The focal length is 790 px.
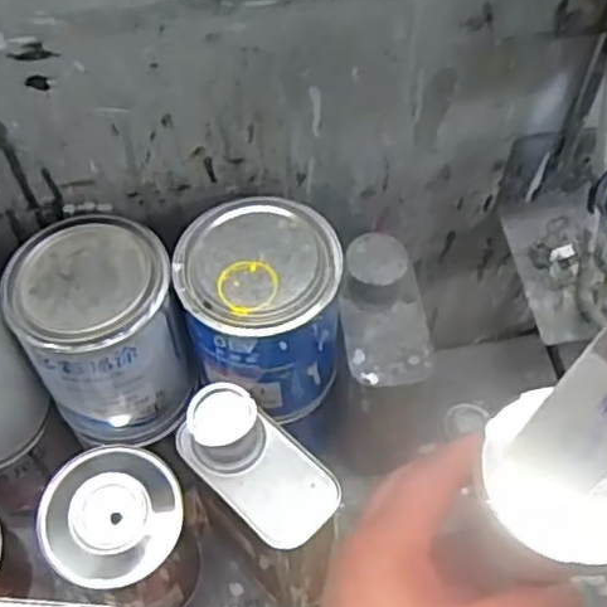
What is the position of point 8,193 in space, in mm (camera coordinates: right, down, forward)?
(-195, -73, 510)

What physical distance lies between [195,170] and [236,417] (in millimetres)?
166

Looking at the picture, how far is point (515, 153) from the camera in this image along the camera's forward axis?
57.2 cm

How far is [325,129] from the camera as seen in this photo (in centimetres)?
51.6

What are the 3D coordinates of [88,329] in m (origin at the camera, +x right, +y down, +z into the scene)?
(-0.132, 0.016, 0.476)

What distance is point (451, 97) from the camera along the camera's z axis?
1.678 ft

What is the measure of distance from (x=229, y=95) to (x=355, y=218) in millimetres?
156

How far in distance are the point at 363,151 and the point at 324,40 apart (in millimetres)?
102

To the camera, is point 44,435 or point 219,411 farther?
point 44,435

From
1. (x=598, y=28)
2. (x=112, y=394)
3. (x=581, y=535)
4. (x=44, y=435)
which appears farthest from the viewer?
(x=44, y=435)

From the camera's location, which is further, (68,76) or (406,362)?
(406,362)

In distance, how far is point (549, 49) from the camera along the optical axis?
49.8 cm

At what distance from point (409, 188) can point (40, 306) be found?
0.899 ft

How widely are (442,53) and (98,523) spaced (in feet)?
1.247

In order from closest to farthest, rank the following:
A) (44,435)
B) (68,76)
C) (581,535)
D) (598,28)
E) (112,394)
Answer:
(581,535), (68,76), (598,28), (112,394), (44,435)

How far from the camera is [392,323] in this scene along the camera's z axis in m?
0.585

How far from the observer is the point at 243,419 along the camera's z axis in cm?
50.4

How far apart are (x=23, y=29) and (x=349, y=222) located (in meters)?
0.284

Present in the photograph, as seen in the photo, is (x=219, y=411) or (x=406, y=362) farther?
(x=406, y=362)

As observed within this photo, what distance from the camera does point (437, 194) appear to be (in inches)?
23.21

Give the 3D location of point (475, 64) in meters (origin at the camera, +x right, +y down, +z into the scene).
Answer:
(0.106, -0.148, 0.493)

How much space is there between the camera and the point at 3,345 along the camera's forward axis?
50.4cm

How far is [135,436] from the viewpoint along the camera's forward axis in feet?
1.938
